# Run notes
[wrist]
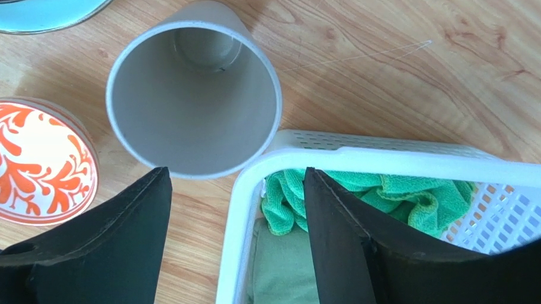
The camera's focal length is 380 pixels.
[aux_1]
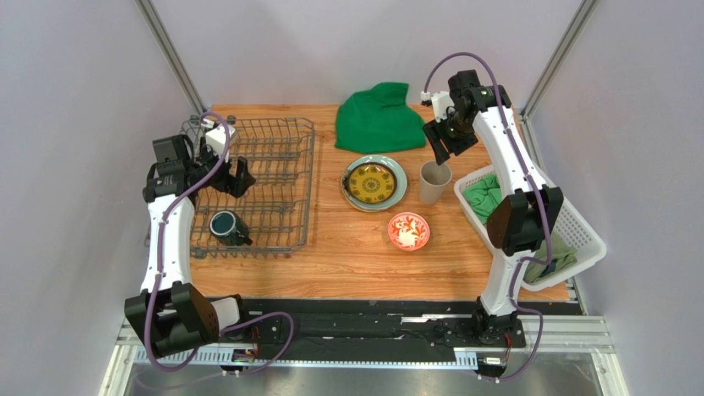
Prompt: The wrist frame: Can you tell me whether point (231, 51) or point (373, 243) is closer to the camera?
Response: Point (373, 243)

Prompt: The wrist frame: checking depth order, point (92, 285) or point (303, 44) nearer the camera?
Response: Point (92, 285)

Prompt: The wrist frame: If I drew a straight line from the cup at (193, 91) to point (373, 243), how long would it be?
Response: 23.3cm

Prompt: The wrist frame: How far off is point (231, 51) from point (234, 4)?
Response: 3.7cm

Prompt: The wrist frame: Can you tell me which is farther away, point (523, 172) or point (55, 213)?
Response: Point (55, 213)

